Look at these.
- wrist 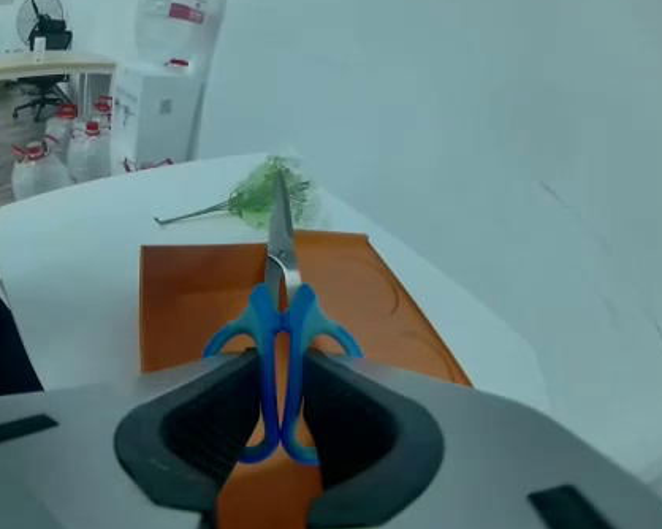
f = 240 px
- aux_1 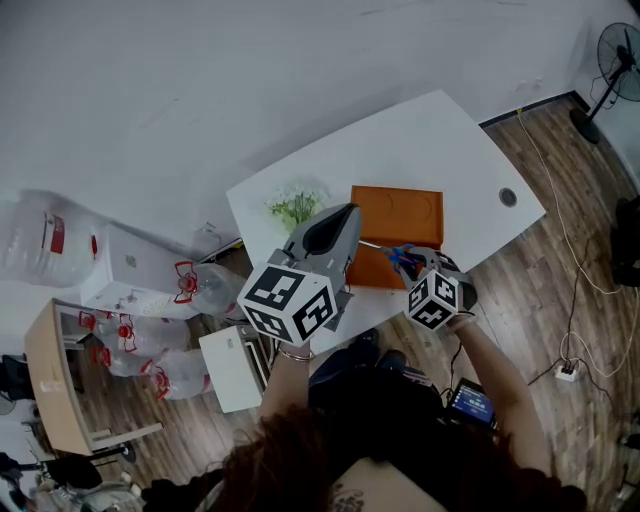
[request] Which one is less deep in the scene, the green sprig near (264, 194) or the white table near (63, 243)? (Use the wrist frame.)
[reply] Pretty sure it's the white table.
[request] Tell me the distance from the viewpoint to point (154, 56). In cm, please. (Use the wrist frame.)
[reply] It's about 46.5 cm away.
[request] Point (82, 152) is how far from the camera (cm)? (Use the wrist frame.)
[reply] Estimated at 54.6 cm.
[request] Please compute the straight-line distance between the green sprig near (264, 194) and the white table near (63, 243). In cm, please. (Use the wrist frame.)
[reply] I get 27.4 cm.
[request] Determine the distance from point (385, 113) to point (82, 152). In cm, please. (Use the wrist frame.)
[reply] It's about 110.6 cm.
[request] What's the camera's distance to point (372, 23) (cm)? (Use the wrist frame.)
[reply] Roughly 47.3 cm from the viewpoint.
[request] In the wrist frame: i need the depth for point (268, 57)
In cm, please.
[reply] I'd say 59.6 cm.
